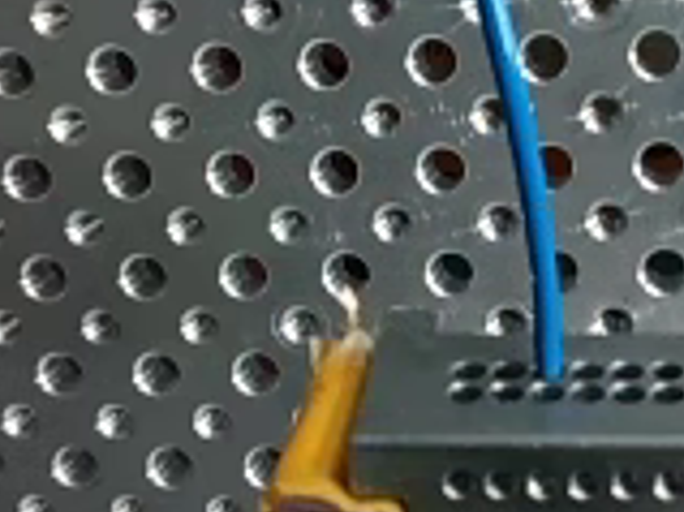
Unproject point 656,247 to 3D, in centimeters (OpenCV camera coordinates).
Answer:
(5.6, -0.1, 22.9)

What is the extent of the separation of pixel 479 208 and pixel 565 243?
0.017 metres

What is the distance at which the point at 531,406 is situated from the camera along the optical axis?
11.3 cm

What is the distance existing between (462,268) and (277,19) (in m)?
0.057

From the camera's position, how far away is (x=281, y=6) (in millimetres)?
235

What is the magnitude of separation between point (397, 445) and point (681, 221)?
12.9cm

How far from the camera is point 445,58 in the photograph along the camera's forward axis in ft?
0.772

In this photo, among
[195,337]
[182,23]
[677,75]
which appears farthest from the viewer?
[195,337]

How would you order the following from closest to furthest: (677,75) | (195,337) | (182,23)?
(677,75)
(182,23)
(195,337)

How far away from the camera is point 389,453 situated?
112 millimetres

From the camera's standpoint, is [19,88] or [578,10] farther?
[19,88]

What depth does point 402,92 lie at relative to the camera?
23.4 cm

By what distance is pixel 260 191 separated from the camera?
247 mm

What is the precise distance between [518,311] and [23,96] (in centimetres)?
10.1

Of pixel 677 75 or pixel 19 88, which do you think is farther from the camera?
pixel 19 88

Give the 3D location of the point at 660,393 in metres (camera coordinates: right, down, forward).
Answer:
(0.028, 0.013, 0.114)

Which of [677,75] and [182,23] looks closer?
[677,75]

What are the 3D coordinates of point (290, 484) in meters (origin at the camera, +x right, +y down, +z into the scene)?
(-0.004, 0.020, 0.117)

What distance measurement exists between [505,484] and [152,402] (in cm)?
16.3

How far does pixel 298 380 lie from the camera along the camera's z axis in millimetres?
258

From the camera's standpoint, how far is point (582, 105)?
0.225m

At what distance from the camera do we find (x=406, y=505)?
0.114m

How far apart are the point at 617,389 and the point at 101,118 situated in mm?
158
